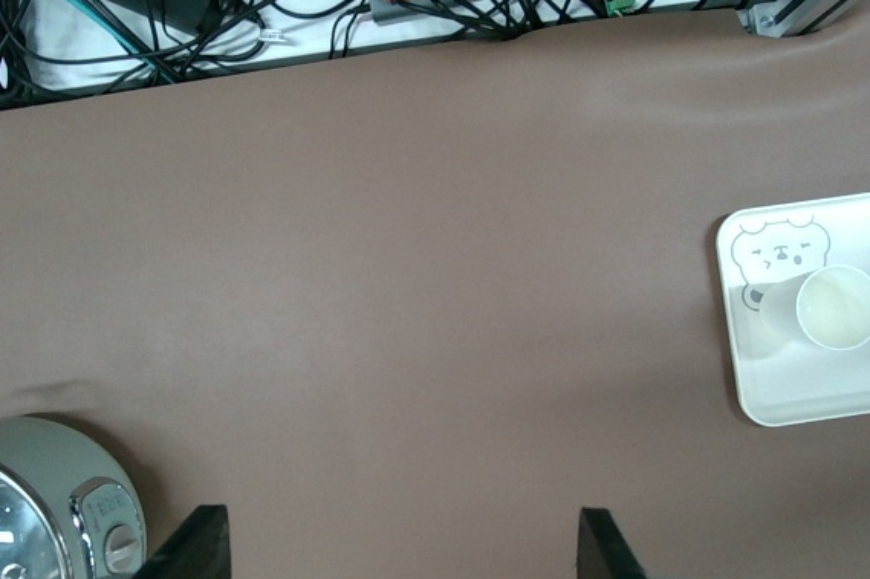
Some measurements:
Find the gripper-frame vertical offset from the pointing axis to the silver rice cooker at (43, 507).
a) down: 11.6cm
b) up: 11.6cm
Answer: a)
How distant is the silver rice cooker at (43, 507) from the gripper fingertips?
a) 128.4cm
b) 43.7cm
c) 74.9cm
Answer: b)
